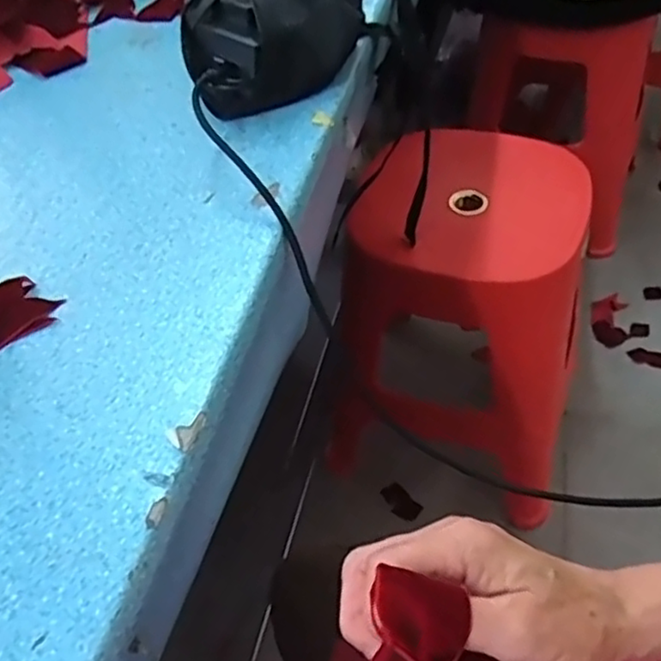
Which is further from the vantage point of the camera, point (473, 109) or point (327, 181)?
point (473, 109)

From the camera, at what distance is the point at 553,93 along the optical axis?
1635 millimetres

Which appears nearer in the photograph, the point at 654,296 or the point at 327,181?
the point at 327,181

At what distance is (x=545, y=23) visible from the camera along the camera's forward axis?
1.138m

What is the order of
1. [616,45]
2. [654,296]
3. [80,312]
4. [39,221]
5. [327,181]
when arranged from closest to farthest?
[80,312], [39,221], [327,181], [616,45], [654,296]

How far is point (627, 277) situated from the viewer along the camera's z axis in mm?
1361

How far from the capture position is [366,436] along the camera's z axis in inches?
41.12

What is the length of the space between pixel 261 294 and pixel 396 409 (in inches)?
22.14

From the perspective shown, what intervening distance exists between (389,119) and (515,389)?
0.797 meters

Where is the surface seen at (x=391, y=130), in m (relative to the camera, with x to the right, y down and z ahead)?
(0.133, -0.435, 1.484)

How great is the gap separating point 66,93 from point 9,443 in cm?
36.3

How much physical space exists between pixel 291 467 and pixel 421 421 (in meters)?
0.222

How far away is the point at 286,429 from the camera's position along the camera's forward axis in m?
1.030

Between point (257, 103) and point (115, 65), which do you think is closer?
point (257, 103)

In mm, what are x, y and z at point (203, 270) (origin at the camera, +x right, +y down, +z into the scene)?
(-80, -38, 430)

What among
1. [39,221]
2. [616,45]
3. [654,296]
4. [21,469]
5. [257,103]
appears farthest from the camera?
[654,296]

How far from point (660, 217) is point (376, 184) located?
2.934 feet

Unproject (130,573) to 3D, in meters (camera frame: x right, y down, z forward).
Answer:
(-0.090, 0.109, 0.307)

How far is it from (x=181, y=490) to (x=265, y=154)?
27.0 cm

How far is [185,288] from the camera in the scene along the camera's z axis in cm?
42.1

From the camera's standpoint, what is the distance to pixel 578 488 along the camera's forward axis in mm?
1165

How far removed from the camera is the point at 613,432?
1.186 metres

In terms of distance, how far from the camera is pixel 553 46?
119.0 cm
